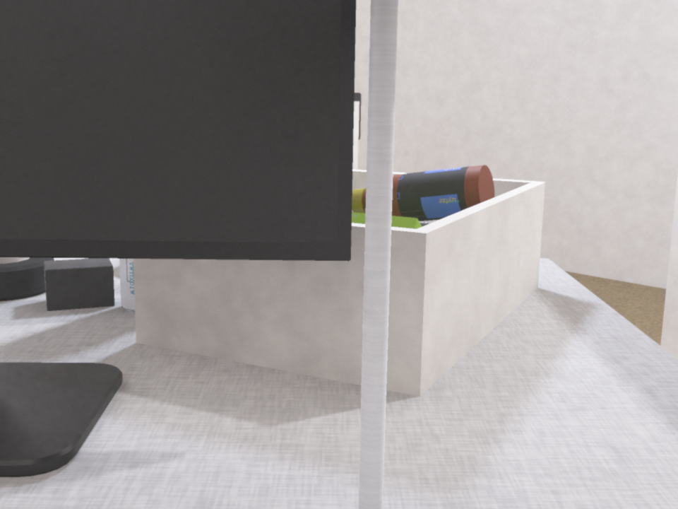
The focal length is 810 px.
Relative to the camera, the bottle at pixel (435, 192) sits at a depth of 0.824 meters.
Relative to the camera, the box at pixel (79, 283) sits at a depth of 0.798 meters.
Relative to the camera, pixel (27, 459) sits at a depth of 0.458 meters.
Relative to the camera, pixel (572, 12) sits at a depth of 3.813 meters.
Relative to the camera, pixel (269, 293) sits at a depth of 0.632 meters.
